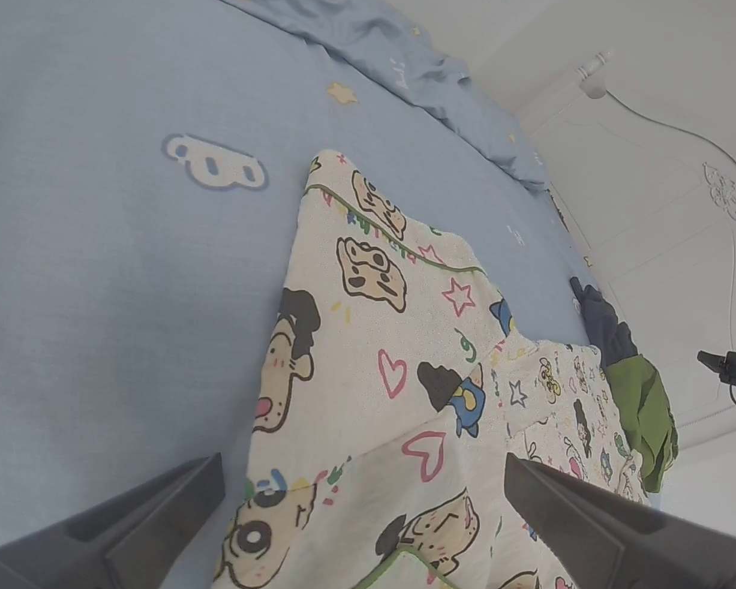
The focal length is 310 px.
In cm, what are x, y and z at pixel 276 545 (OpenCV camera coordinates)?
(-2.5, 6.9, 6.8)

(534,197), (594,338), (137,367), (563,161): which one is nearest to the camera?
(137,367)

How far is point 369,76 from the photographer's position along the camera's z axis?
363 mm

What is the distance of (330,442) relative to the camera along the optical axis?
9.9 cm

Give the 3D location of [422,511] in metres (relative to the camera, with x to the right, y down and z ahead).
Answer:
(0.021, 0.084, 0.104)

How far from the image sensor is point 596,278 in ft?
3.078

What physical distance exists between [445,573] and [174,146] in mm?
218

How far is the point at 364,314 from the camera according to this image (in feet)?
0.481

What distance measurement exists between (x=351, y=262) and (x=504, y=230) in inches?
12.49

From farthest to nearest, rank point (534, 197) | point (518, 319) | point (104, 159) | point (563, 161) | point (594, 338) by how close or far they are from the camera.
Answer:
point (563, 161) → point (534, 197) → point (594, 338) → point (518, 319) → point (104, 159)

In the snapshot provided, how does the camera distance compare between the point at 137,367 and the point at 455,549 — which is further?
the point at 455,549

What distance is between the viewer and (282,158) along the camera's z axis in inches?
6.75

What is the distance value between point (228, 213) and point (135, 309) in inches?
2.37

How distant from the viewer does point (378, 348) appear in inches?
5.54

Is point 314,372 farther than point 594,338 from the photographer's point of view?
No

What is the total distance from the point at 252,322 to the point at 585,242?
1.210 meters

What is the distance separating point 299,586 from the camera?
2.67 inches

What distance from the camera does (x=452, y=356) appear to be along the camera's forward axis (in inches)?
6.87

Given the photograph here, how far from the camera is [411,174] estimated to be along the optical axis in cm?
27.7

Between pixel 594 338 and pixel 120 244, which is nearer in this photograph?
pixel 120 244

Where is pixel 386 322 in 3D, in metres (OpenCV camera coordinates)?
(0.009, 0.014, 0.154)

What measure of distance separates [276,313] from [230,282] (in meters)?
0.021

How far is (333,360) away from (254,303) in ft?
0.125
